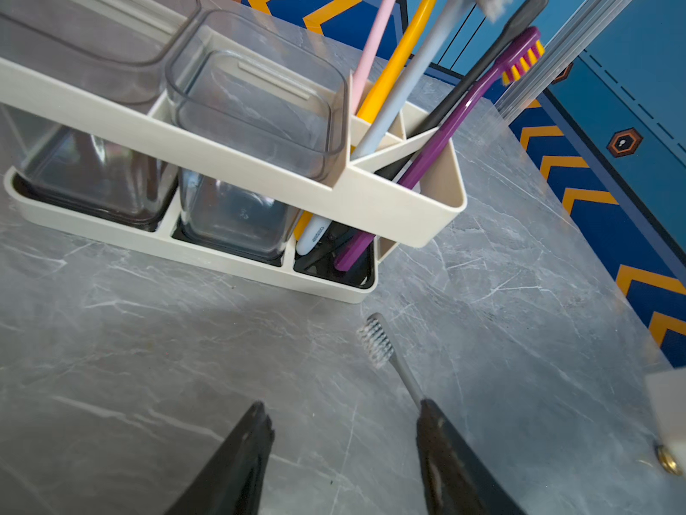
camera range to the bench at x=120, y=334:
6.2 inches
straight-line distance the surface at x=84, y=186 to the bench at x=120, y=334:
3.0 inches
measured depth of the surface at x=327, y=474:
6.7 inches
measured depth of the surface at x=112, y=296:
6.5 inches
camera-to-surface at x=422, y=62 distance:
6.0 inches
the surface at x=112, y=296–the surface at x=359, y=73 distance:
7.2 inches
